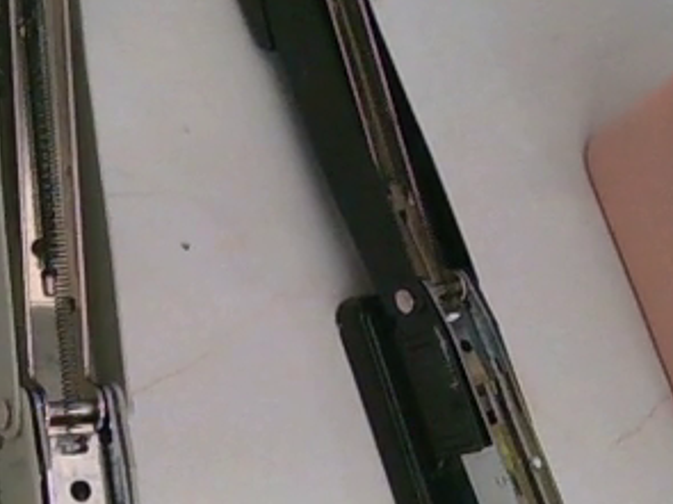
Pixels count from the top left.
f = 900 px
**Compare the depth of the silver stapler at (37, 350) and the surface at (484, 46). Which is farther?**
the surface at (484, 46)

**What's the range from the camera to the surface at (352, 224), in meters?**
0.237 m

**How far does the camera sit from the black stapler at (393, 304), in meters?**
0.231 m

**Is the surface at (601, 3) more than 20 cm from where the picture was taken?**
yes

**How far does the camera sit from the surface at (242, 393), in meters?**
0.216 m

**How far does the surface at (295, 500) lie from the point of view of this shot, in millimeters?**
215 mm

